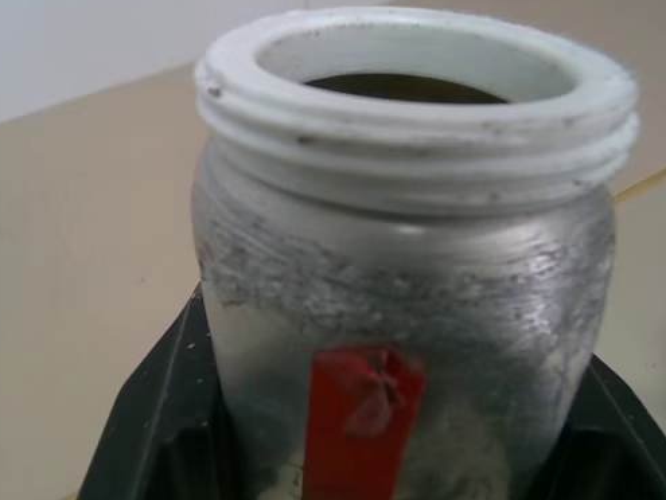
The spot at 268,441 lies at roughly 6.0 centimetres from the camera.
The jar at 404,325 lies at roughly 5.3 centimetres from the camera.
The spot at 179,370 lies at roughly 6.5 centimetres from the camera.
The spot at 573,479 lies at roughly 6.3 centimetres from the camera.
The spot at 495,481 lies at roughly 6.1 centimetres from the camera.
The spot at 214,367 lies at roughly 6.6 centimetres from the camera.
